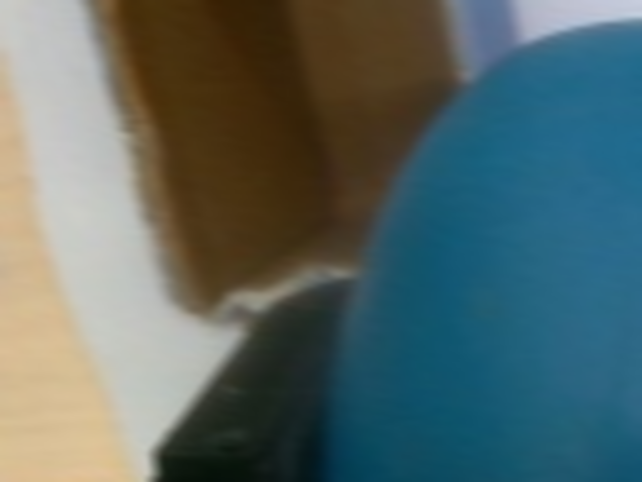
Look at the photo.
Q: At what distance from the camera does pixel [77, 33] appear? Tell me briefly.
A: The estimated depth of pixel [77, 33] from the camera is 46.3 cm.
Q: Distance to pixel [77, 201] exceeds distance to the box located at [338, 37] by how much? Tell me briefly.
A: Relative to the box located at [338, 37], pixel [77, 201] is further back by 6.8 cm.
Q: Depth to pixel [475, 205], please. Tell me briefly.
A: The depth of pixel [475, 205] is 7.9 cm.
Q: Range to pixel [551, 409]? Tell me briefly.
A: Seen from the camera, pixel [551, 409] lies at a depth of 6.8 cm.
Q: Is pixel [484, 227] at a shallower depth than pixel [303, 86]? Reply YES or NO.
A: YES
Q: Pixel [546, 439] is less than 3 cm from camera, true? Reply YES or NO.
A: NO
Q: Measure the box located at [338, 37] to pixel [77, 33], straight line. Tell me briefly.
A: A string stretched from the box located at [338, 37] to pixel [77, 33] would measure 12.3 cm.
